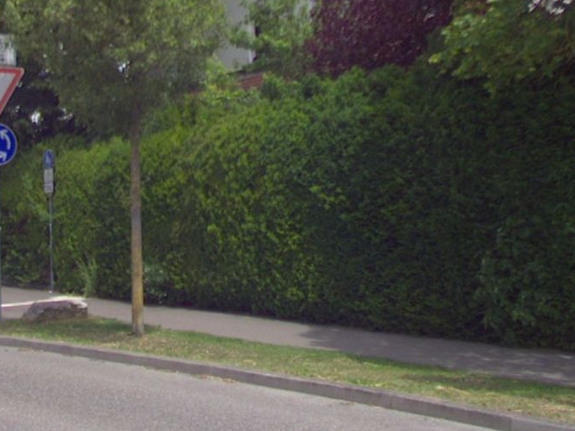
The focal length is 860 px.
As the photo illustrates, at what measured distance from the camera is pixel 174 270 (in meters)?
15.9

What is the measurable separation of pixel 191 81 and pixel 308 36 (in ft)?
17.6

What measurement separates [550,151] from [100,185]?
9.35 metres

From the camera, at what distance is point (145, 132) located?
1123 centimetres

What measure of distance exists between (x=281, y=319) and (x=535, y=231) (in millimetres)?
4501

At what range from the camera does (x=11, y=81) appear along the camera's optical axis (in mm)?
11914

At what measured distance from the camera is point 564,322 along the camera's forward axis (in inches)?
444

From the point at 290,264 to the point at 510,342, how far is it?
3633 mm

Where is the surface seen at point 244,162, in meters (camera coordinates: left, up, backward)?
(0.73, 0.86, -14.58)

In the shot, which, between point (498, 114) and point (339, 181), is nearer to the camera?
point (498, 114)

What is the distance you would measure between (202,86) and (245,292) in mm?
4535

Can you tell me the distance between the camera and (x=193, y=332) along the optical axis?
12578 millimetres

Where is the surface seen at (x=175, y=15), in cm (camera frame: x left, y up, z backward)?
(134, 236, -1035)

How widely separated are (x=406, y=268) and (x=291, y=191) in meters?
2.37

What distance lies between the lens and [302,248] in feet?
45.3

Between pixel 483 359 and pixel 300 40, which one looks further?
pixel 300 40

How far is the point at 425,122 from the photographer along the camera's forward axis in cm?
1245

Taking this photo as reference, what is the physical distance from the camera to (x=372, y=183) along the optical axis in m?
13.0

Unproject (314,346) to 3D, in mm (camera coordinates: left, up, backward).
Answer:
(-299, -1654, -11596)

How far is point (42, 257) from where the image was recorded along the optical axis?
766 inches

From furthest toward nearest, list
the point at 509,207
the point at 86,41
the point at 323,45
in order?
the point at 323,45 → the point at 509,207 → the point at 86,41

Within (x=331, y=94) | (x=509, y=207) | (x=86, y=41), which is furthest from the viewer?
(x=331, y=94)

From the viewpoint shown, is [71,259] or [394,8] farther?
[71,259]
